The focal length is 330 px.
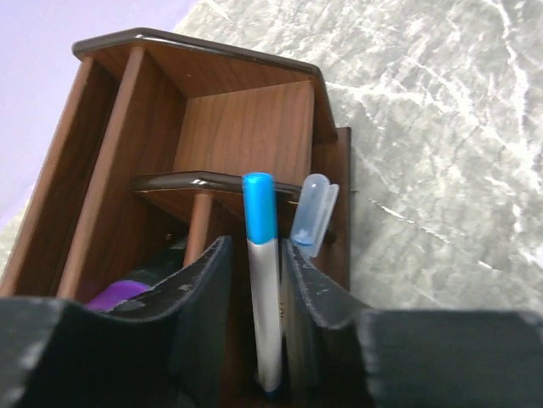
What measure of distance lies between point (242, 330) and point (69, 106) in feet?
0.500

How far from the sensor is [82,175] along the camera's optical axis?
0.184 metres

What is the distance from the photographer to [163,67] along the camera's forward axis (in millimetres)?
192

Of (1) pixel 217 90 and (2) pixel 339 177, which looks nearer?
(1) pixel 217 90

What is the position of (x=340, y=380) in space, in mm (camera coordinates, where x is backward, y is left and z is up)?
(-41, -9, -22)

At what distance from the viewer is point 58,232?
169 mm

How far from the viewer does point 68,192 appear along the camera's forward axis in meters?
0.175

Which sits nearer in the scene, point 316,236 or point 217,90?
point 316,236

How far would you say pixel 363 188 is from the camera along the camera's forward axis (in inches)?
9.74

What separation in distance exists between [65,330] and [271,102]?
0.571ft

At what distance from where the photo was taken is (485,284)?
0.200m

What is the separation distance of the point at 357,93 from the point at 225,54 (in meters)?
0.140

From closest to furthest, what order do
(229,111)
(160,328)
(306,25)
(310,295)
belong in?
(160,328) < (310,295) < (229,111) < (306,25)

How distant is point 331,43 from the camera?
0.308 metres

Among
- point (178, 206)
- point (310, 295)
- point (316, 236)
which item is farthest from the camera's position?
point (178, 206)

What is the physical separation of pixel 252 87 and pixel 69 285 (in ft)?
0.461

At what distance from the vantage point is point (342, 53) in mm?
300

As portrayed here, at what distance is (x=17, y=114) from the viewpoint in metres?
0.328

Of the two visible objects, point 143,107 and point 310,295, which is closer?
point 310,295

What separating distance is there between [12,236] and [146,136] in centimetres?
28.0

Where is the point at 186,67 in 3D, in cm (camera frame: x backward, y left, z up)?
(-19.0, 4.8, 7.8)

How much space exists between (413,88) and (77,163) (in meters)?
0.245

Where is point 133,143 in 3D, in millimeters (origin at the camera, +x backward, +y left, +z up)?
(-173, 72, 31)
